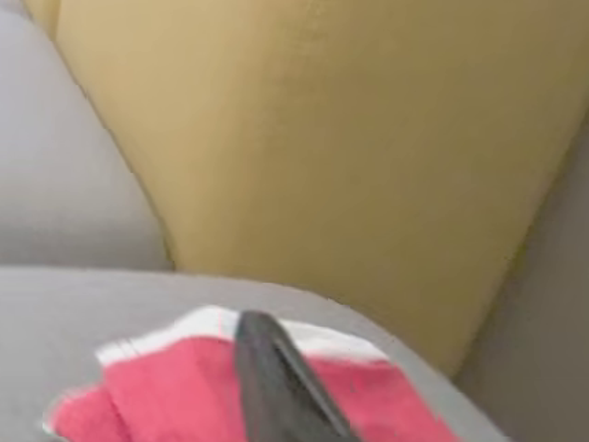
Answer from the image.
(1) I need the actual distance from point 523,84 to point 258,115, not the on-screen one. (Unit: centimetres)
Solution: Approximately 20.9 centimetres.
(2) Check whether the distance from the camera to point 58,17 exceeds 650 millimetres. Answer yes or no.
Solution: yes
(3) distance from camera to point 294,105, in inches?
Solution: Close to 22.0 inches.
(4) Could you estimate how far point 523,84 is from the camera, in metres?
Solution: 0.618 metres from the camera.
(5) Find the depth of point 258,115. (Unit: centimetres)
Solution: Roughly 57.0 centimetres.
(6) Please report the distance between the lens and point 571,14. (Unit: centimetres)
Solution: Around 61.2 centimetres.
